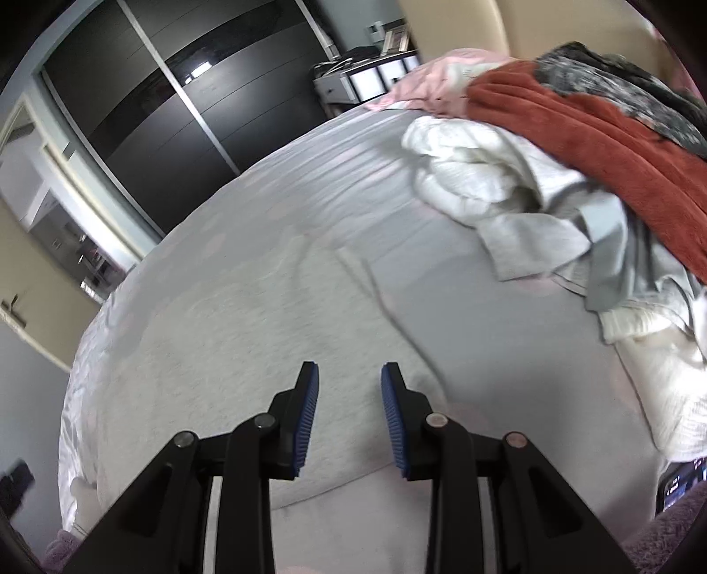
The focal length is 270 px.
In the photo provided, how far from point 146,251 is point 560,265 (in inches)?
84.68

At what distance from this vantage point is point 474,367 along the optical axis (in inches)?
7.55

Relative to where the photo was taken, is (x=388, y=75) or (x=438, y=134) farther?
(x=388, y=75)

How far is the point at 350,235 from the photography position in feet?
1.130

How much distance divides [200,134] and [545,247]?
1.829 metres

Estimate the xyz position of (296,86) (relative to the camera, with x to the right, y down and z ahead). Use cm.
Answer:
(-33.6, -131.3, 128.5)

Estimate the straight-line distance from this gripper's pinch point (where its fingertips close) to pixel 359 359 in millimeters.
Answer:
75

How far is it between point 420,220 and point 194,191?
1752mm

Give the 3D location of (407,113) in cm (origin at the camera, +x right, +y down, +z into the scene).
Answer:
(14.3, -46.1, 55.5)

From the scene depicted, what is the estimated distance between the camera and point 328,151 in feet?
1.848

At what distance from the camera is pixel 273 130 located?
1.436 meters

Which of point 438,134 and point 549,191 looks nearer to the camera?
point 549,191

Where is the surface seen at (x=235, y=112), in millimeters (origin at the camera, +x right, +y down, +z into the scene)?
(-705, -1140, 1268)

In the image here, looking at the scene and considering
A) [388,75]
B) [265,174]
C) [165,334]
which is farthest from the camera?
[388,75]

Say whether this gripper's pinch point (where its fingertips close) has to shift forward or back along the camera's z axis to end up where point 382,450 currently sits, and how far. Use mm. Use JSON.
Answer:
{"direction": "forward", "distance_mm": 41}

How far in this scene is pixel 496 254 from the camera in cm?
22.4

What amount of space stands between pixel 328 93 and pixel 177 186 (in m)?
1.138

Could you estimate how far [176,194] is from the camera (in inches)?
57.49

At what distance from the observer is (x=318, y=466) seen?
17.5 centimetres

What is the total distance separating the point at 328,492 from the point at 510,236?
26.5 cm

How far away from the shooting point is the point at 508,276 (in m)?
0.216

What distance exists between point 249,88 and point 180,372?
169.8 centimetres

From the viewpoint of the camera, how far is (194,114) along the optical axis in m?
1.170

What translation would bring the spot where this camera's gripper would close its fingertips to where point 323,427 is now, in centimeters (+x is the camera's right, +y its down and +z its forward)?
(-2.1, 5.9, 5.6)

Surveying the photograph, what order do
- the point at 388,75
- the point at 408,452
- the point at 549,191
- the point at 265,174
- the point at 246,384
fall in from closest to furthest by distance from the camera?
the point at 408,452
the point at 549,191
the point at 246,384
the point at 265,174
the point at 388,75

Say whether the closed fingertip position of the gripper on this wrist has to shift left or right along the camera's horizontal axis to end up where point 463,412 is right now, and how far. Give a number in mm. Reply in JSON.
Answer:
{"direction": "right", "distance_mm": 82}

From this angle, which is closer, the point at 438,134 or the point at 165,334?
the point at 438,134
